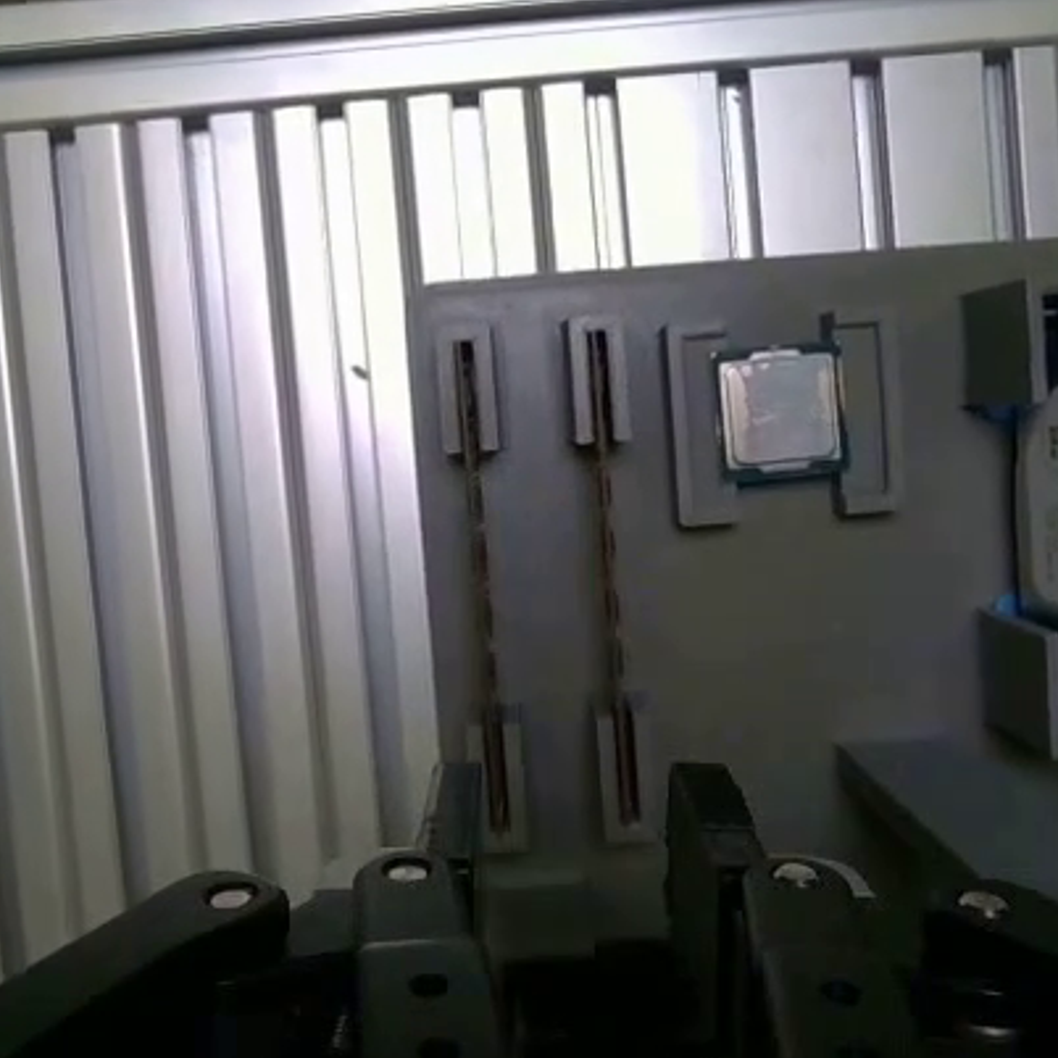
Query: To be centred horizontally in the shot, must the square silver chip move to the right or to the left?
A: right
B: left
Result: B
Query: Assuming the grey parts tray at (780, 706) stays put, should the square silver chip be carried down or up in the picture to reach it?
A: down
B: up
Result: A
Query: If the camera stays put, does the grey parts tray at (780, 706) need to go right or left to end up horizontally centred?
A: right
B: left
Result: B
Query: So the gripper opens to 1.3 cm. Is the square silver chip too wide for it?
A: Yes
B: No
Result: A
